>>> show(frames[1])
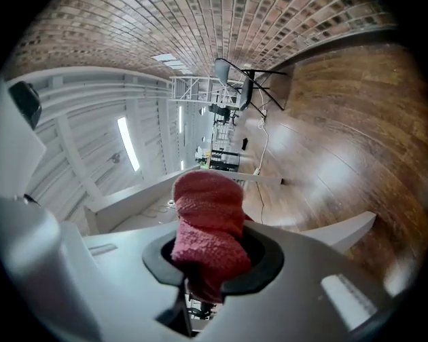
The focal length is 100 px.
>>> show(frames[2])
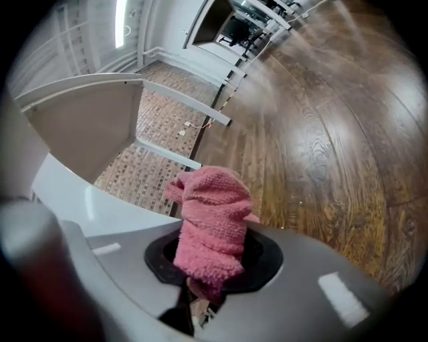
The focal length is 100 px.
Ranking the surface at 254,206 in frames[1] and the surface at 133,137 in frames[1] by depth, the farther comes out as the surface at 133,137 in frames[1].
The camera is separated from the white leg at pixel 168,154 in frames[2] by 0.9 metres.
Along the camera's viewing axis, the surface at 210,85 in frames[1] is 2.2 metres out.
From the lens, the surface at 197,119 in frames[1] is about 4.3 metres away.
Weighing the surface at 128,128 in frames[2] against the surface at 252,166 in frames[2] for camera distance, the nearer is the surface at 252,166 in frames[2].
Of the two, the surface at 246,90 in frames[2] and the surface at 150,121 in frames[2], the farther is the surface at 150,121 in frames[2].
